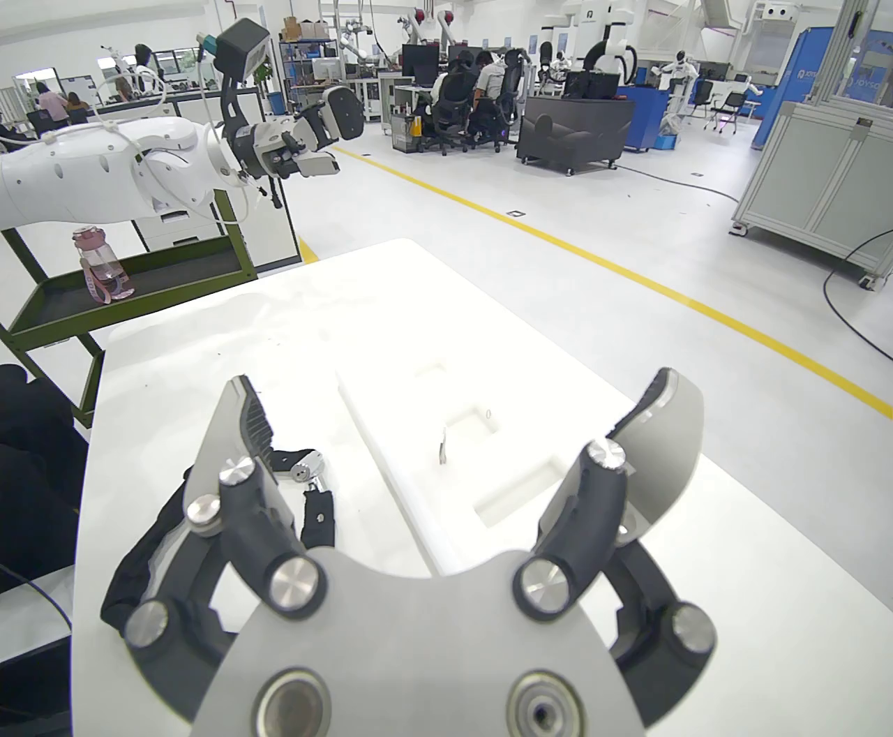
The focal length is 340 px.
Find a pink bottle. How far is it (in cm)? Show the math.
Position in the image: (100, 271)
Endpoints: (84, 273), (116, 257)
Size in the image = √((116 - 84)² + (273 - 257)²) = 36 px
Physical size ≈ 8.4 cm
Distance = focal length · physical size / size in the image = 340 · 8.4 / 36 = 79.3 cm
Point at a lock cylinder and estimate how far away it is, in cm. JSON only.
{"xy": [306, 470], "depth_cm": 35.4}
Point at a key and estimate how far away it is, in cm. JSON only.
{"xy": [441, 449], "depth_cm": 33.0}
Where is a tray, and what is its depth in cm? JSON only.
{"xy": [419, 503], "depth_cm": 29.2}
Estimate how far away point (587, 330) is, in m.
1.51
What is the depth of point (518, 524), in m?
0.28
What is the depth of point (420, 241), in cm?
214.1
